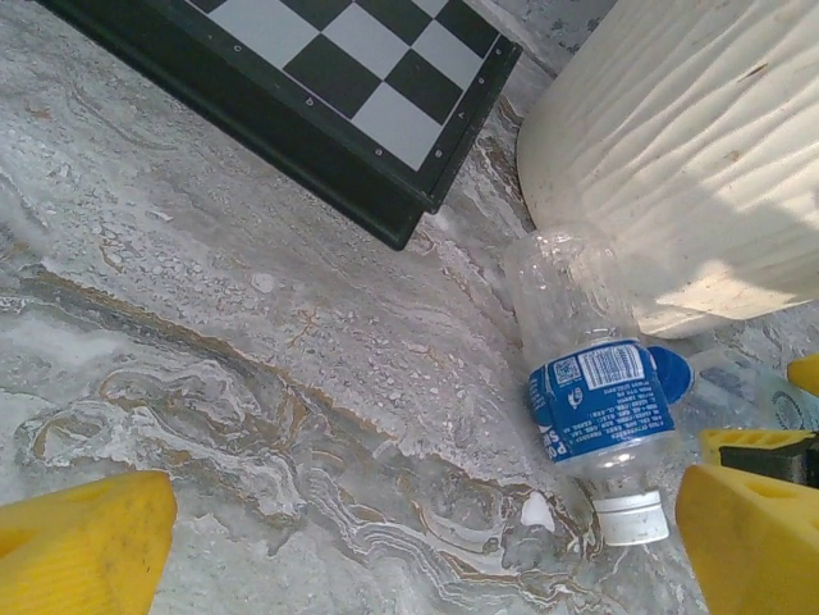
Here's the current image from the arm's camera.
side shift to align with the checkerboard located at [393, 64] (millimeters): left: 16
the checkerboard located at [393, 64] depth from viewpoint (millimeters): 276
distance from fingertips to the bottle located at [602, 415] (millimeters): 164
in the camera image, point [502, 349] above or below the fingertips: above
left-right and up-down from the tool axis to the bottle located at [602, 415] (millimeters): right: 84, down: 74
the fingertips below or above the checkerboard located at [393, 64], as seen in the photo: below
